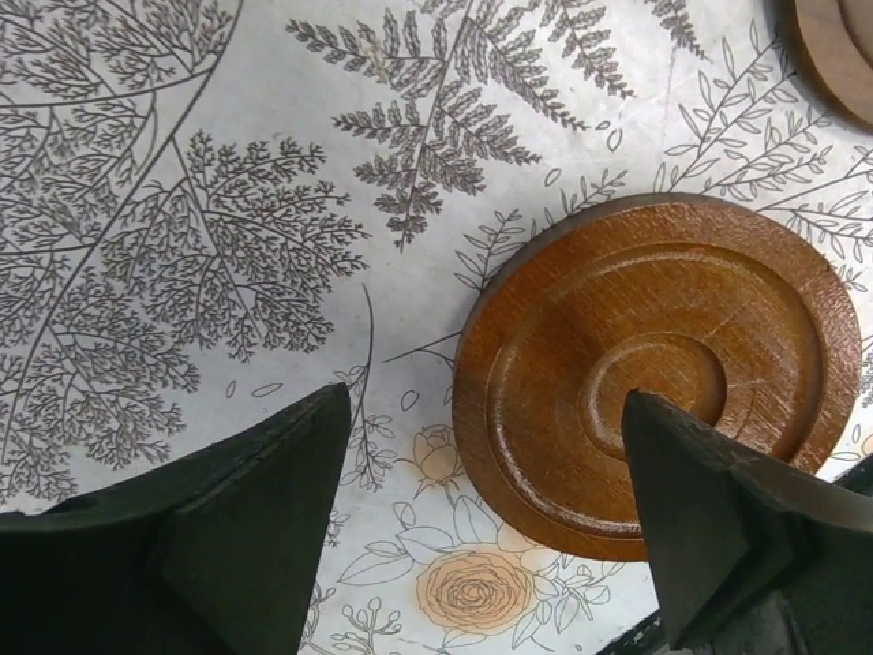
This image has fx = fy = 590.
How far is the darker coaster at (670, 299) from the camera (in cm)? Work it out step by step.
Actual size ~ 10.6 cm
Opposite edges: (463, 460), (834, 272)
Apparent size = sqrt((834 - 463)**2 + (460 - 272)**2) = 416 px
Depth = focal length * actual size / apparent size = 590 * 10.6 / 416 = 15.0 cm
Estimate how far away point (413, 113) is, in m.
0.135
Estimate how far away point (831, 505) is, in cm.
7.8
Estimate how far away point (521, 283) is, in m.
0.140
